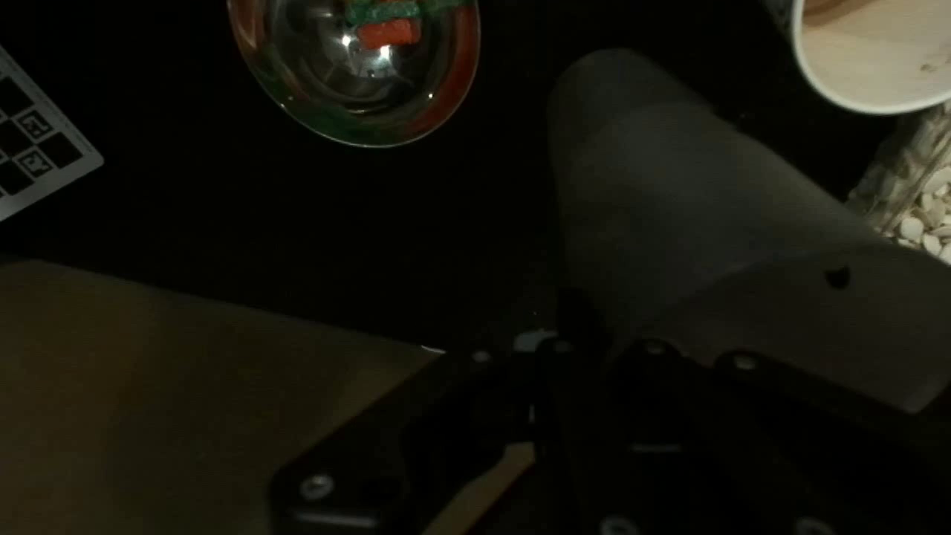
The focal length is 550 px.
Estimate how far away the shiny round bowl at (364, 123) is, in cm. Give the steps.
Actual size: about 11.5 cm
Edge pixels: (252, 74), (475, 74)
Size in the image = 475 - 252 = 223 px
Depth = focal length * actual size / size in the image = 550 * 11.5 / 223 = 28.4 cm
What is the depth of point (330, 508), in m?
0.081
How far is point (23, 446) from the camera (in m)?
0.338
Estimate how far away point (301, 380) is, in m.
0.416
